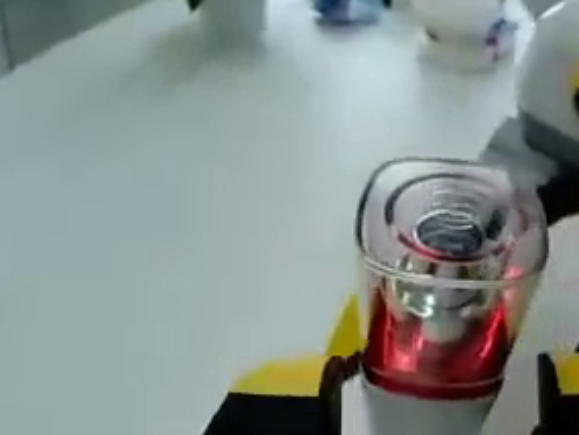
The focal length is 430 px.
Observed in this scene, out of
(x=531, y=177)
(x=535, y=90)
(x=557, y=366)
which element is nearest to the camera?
(x=557, y=366)

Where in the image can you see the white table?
(39, 242)

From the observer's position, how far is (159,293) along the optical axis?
11.85 inches

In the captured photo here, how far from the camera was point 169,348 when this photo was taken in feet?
0.867

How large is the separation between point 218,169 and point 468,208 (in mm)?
350

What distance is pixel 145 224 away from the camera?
14.25 inches

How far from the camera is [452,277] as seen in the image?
80mm

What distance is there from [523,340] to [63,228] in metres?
0.388

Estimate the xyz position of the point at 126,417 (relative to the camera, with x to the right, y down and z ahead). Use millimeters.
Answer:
(-106, 117, 227)

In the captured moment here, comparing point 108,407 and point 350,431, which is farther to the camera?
point 108,407

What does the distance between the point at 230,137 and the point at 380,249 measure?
1.305ft

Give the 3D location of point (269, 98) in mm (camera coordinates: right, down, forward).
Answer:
(-30, -149, 538)

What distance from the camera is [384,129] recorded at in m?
0.451

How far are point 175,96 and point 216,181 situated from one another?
237 mm

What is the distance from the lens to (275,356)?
253 mm

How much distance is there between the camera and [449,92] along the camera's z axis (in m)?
0.514

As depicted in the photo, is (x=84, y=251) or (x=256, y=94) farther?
(x=256, y=94)

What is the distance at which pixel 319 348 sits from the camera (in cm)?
25.4
